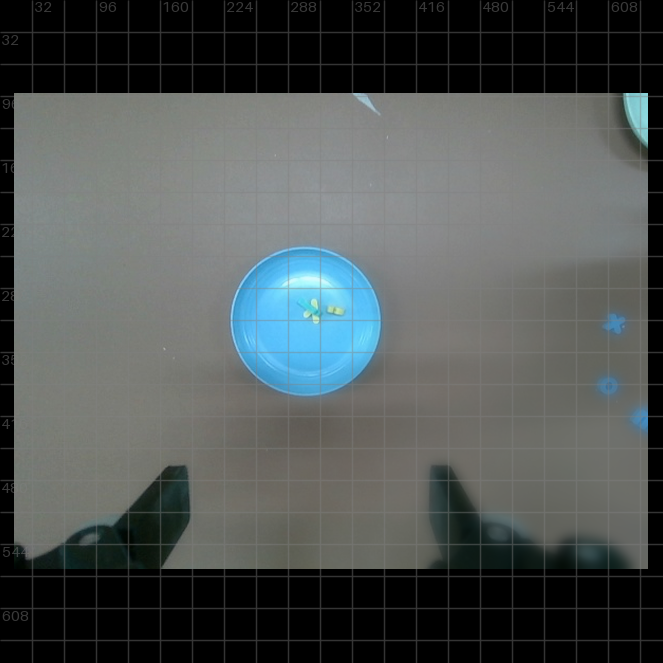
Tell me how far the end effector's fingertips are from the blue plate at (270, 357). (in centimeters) Distance from the fingertips to the blue plate at (270, 357): 40 centimeters.
